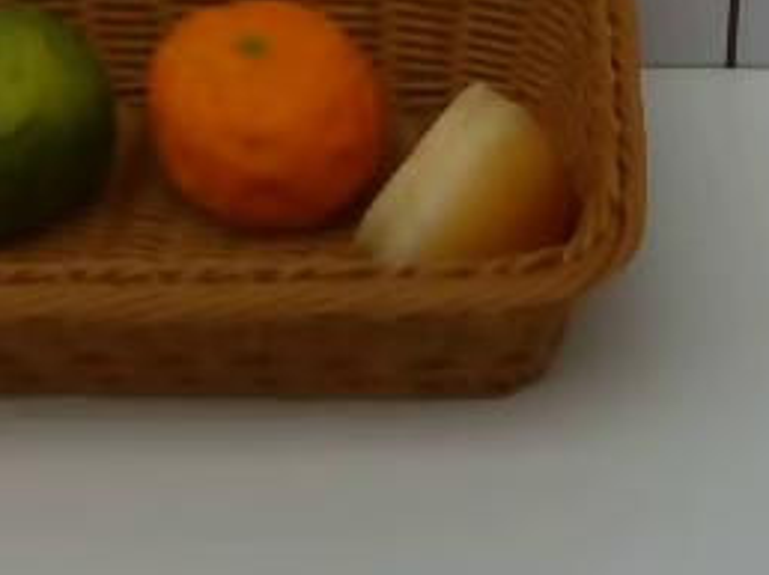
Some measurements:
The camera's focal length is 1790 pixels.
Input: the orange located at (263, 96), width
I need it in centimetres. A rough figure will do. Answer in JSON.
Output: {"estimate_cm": 7}
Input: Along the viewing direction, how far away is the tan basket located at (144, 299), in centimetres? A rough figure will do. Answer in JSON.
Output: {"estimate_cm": 47}
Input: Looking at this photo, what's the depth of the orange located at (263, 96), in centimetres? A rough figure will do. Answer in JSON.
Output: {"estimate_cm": 54}
